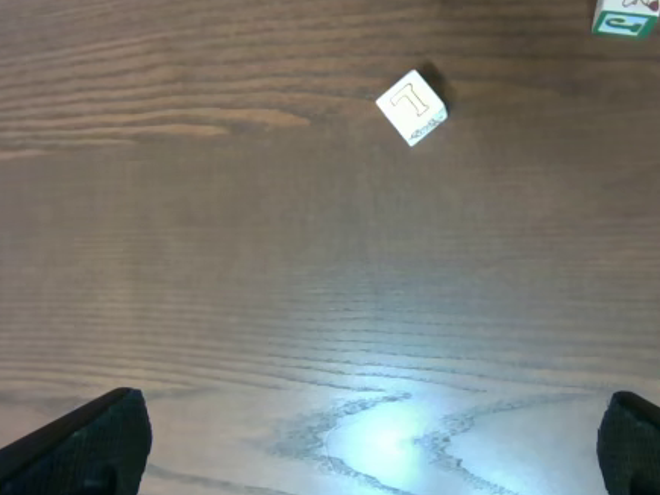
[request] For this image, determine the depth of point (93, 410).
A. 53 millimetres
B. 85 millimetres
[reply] B. 85 millimetres
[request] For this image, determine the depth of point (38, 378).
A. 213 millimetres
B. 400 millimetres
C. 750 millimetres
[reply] B. 400 millimetres
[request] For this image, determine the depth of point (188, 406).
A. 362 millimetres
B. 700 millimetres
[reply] A. 362 millimetres
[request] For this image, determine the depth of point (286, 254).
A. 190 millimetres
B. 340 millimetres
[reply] B. 340 millimetres
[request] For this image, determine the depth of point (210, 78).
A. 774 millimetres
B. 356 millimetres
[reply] B. 356 millimetres
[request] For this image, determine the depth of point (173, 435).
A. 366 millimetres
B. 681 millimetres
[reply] A. 366 millimetres
